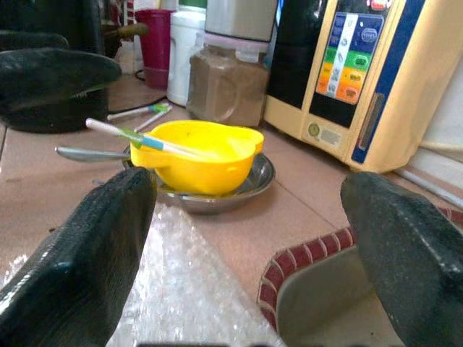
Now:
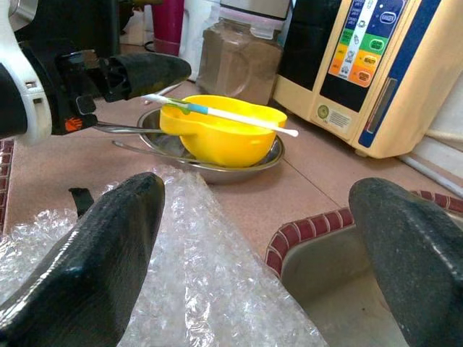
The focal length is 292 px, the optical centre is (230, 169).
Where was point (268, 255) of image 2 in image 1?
[261, 288]
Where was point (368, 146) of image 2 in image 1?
[362, 162]
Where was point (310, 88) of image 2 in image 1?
[299, 107]
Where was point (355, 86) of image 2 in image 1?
[343, 103]
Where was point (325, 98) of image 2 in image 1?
[315, 116]
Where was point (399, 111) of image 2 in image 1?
[390, 126]
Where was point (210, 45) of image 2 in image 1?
[197, 71]
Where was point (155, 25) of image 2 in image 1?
[144, 54]
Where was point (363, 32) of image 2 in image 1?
[346, 50]
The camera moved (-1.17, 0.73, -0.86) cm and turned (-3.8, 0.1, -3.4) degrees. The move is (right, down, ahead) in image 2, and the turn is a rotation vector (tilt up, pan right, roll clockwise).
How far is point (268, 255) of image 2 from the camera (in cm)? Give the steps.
In image 1: (261, 288)
Lens distortion: small
With the camera's turn undone = (261, 288) rotated by (3.8, -0.1, 3.4) degrees = (253, 268)
Shift in x = 253 − 268 = -15 px
Pixels from centre = 253 − 230 = 23 px
Depth = (focal length × move right − pixels from centre × move ahead) / shift = (292 × (-1.17) − 23 × (-0.86)) / (-15) = (-341.64 − (-19.78)) / (-15) = -321.86 / (-15) = 21.5 cm
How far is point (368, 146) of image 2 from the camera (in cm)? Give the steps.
In image 1: (362, 162)
Lens distortion: small
With the camera's turn undone = (362, 162) rotated by (3.8, -0.1, 3.4) degrees = (363, 150)
Shift in x = 363 − 368 = -5 px, too small to triangulate
Estimated depth ≈ 37.3 cm
